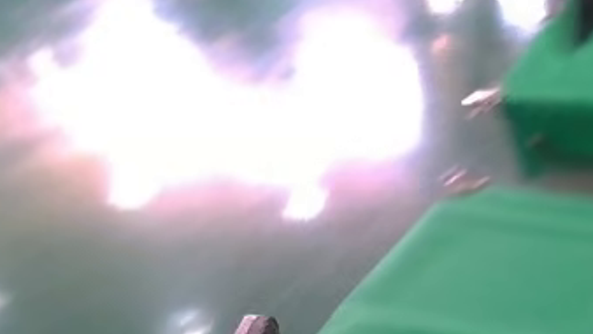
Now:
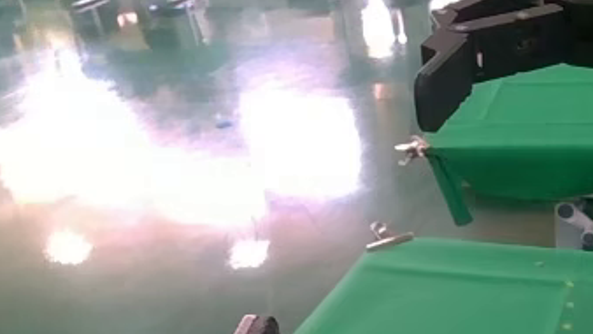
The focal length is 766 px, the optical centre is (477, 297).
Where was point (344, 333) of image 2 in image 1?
[416, 277]
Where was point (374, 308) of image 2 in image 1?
[446, 255]
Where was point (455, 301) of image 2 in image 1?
[526, 252]
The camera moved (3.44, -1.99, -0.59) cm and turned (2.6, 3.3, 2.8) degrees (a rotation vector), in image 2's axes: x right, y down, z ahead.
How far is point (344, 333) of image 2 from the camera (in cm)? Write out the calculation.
In image 1: (416, 277)
Lens distortion: small
Corrected for the turn = (416, 277) rotated by (-2.6, -3.3, -2.8) degrees = (371, 316)
Parallax in x = 371 - 344 = 27 px
Pixels from centre = 371 - 477 = -106 px
Depth = (focal length × move right - pixels from centre × move ahead) / parallax = (766 × 3.44 - (-106) × (-0.59)) / 27 = (2635.04 - 62.54) / 27 = 2572.5 / 27 = 95.3 cm
